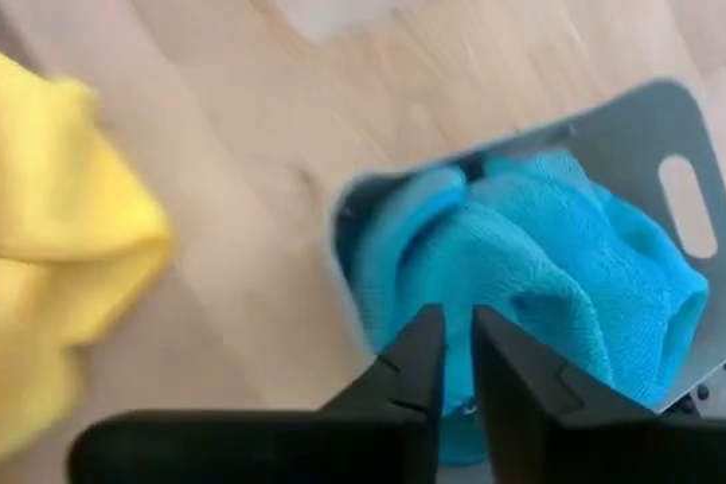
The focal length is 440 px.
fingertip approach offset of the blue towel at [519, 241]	42 mm.
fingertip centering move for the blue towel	Right by 23 mm, then up by 5 mm.
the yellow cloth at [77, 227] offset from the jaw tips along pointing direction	61 mm.
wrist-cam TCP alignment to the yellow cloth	Left by 143 mm, then up by 3 mm.
